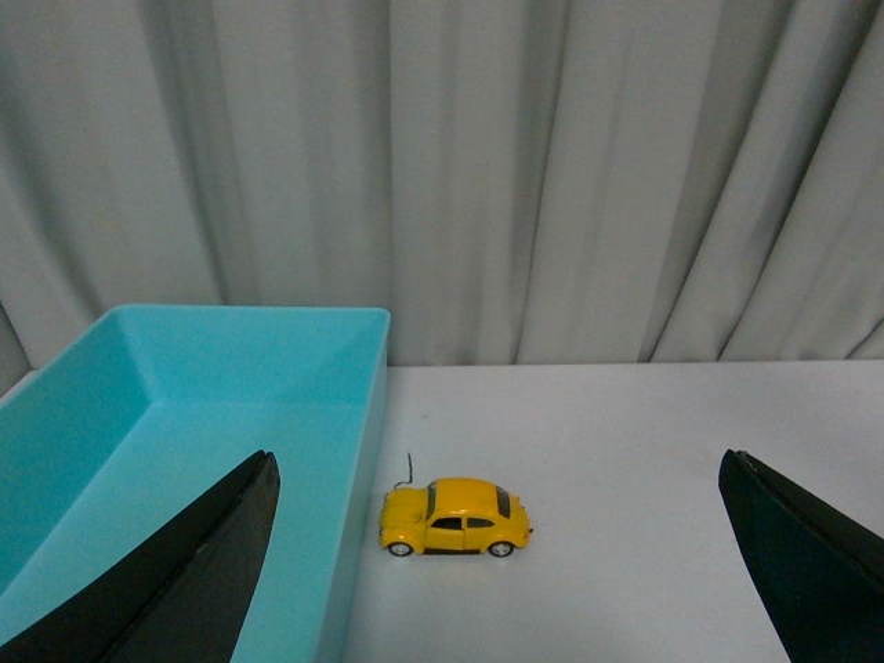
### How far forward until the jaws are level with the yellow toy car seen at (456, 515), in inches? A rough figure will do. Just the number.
7

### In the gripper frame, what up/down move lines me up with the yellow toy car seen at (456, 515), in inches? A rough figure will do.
8 down

